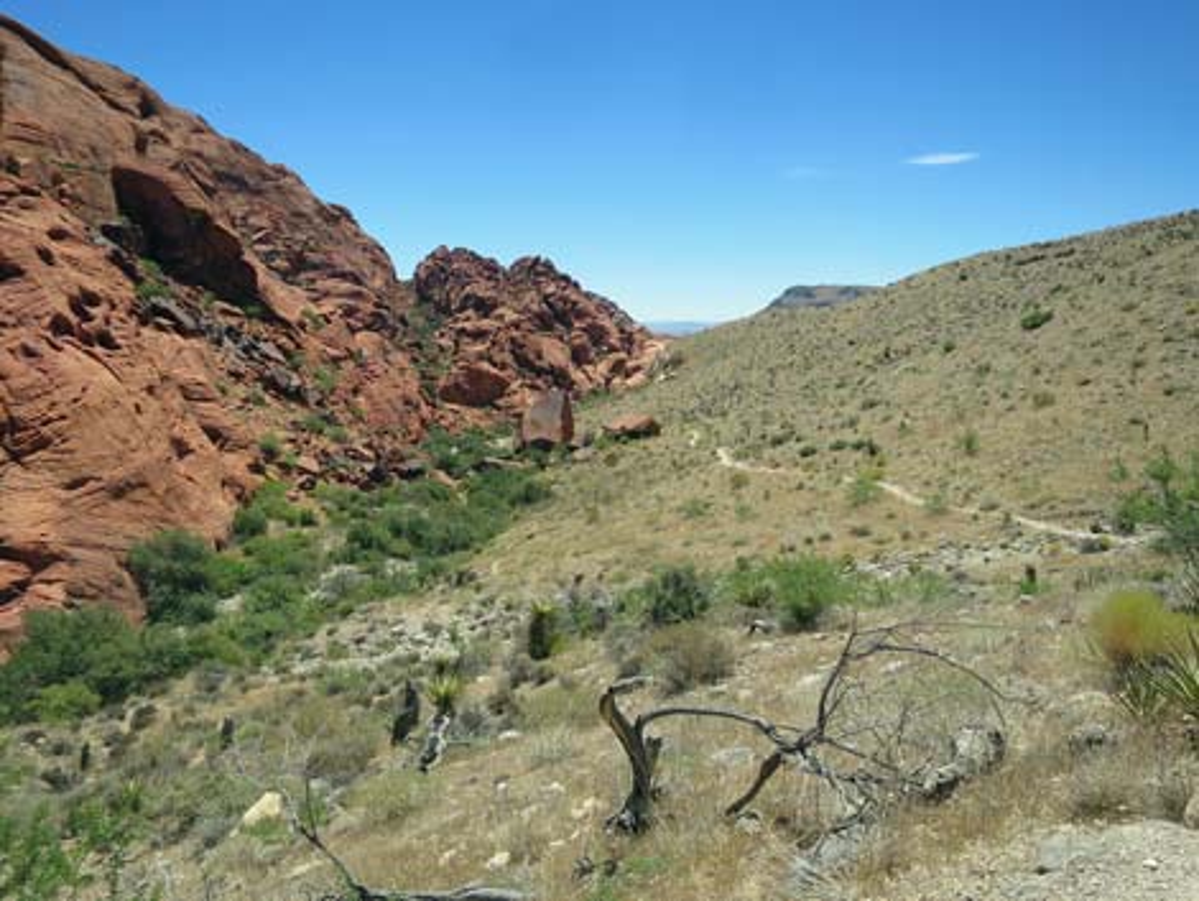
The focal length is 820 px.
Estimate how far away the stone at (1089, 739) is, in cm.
486.9
